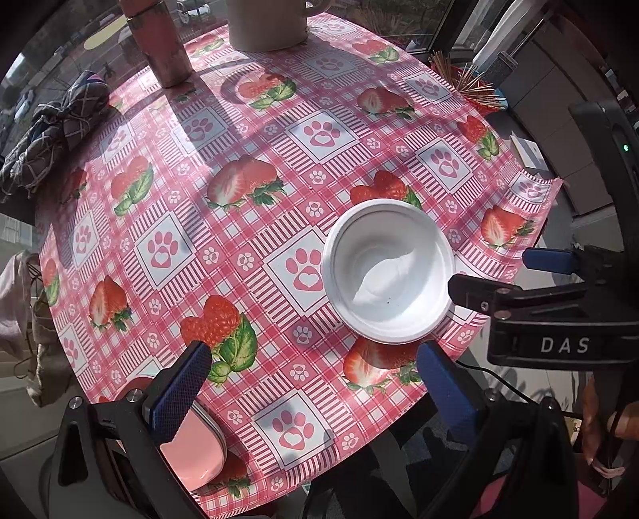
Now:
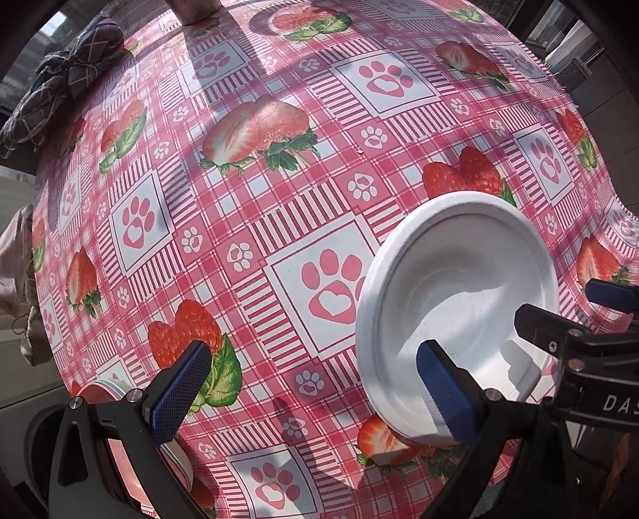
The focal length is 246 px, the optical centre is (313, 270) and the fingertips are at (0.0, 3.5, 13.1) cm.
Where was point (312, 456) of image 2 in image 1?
[315, 394]
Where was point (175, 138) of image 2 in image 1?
[184, 188]
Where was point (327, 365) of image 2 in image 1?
[311, 319]
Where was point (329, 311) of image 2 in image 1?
[306, 285]
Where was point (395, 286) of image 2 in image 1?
[341, 259]
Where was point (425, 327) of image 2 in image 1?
[366, 283]
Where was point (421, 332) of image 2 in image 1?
[365, 287]
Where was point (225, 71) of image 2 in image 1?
[211, 136]
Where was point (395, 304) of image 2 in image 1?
[343, 270]
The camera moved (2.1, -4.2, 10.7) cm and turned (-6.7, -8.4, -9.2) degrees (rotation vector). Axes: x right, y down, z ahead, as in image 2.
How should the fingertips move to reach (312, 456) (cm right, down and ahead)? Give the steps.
Match in image 1: (315, 394)
Lens distortion: too large to triangulate
Depth ≈ 16.1 cm
Right of the camera ≈ -0.1 cm
Down from the camera ≈ 15.5 cm
Offset = (right, down, depth) − fingertips = (-0.1, 15.5, 16.1) − (0.0, 3.5, 13.1) = (-0.1, 12.0, 3.0) cm
Is that point where the fingertips would close? no
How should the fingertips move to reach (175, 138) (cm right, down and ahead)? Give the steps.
Match in image 1: (184, 188)
Lens distortion: too large to triangulate
Depth ≈ 17.9 cm
Right of the camera ≈ -13.0 cm
Down from the camera ≈ -12.4 cm
Offset = (right, down, depth) − fingertips = (-13.0, -12.4, 17.9) − (0.0, 3.5, 13.1) = (-13.0, -15.9, 4.8) cm
Is that point where the fingertips would close? no
